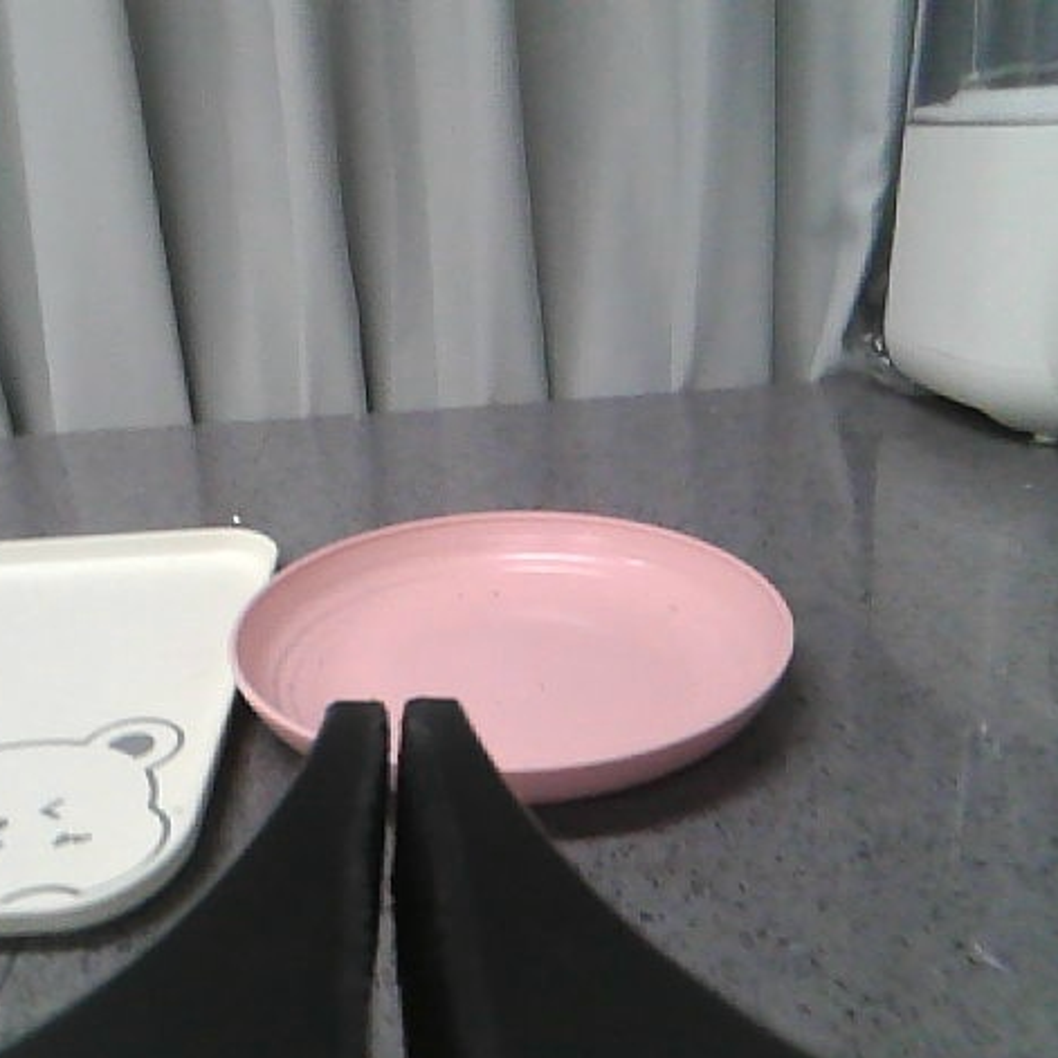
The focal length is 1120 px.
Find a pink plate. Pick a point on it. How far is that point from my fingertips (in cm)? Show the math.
Where the fingertips would meet: at (395, 784), depth ≈ 12.0 cm
Pink plate: at (605, 650), depth ≈ 41.7 cm
Ahead = object depth - fingertip depth = 41.7 - 12.0 = 29.7 cm
Right of the fingertips ≈ 7.8 cm
Down from the fingertips ≈ 2.4 cm
Distance = √(ahead² + right² + down²) = √(29.7² + 7.8² + 2.4²) = 30.8 cm
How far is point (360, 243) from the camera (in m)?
0.769
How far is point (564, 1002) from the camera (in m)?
0.066
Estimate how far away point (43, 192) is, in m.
0.747
